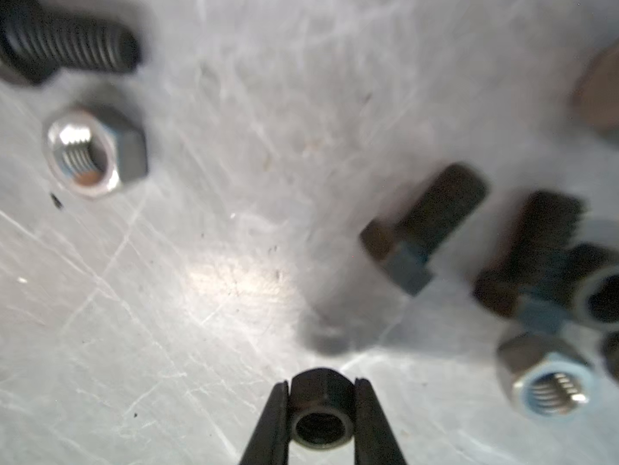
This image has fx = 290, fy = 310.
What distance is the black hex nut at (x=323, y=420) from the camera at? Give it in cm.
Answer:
About 9.1 cm.
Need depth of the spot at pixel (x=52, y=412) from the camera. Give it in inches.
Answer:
About 5.8 in.
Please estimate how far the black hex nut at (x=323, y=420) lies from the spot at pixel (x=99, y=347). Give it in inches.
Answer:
About 4.0 in.
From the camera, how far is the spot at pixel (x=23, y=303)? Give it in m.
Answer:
About 0.127 m.
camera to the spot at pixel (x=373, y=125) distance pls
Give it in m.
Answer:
About 0.083 m.
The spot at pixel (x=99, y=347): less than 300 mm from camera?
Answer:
Yes.
